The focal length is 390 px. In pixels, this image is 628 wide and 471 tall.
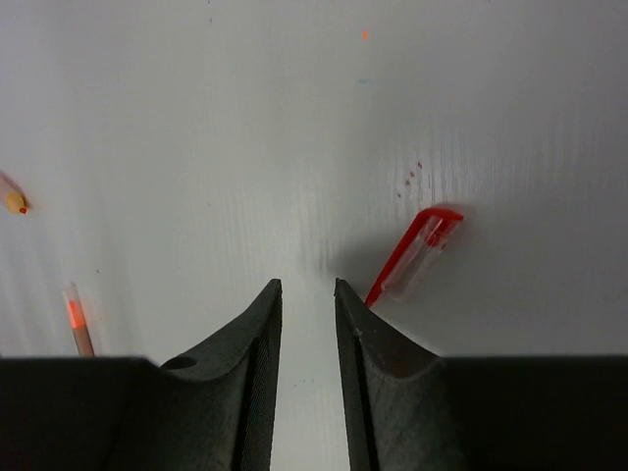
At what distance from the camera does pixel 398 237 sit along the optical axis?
13.3 centimetres

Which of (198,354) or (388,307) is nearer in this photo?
(198,354)

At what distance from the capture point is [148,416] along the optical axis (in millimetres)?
37

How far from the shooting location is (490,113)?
106mm

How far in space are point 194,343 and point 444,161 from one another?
191 mm

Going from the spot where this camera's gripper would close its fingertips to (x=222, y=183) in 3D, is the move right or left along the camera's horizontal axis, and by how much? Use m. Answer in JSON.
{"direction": "left", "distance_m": 0.041}

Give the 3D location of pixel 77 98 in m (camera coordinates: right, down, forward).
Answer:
(-0.160, -0.094, 0.259)

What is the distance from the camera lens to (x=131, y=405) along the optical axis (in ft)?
0.111

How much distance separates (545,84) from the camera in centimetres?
9.6

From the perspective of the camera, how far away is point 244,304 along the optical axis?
197mm

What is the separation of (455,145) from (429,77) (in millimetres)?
22

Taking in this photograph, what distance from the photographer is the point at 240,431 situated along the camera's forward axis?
6.5 cm

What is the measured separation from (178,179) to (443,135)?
0.144 meters

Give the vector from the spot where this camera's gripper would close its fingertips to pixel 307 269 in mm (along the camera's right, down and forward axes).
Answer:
(0, -7, 14)

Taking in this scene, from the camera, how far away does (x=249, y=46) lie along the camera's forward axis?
0.503 ft

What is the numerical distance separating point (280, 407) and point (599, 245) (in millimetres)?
163

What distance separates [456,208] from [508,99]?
33 millimetres

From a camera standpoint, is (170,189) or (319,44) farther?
(170,189)

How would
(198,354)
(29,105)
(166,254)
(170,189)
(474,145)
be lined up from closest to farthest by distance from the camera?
(198,354)
(474,145)
(170,189)
(166,254)
(29,105)

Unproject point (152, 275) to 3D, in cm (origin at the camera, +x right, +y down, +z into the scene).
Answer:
(-10.5, 2.5, 25.2)

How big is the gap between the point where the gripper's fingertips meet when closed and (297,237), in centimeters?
2.5

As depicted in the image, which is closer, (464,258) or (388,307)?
(464,258)

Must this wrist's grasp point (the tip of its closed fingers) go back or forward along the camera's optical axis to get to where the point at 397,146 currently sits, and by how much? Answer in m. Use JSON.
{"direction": "back", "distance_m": 0.024}

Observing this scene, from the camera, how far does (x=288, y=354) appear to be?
0.608 ft

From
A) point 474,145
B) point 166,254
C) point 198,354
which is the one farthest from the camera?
point 166,254

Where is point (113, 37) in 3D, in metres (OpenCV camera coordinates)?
(-0.112, -0.112, 0.214)
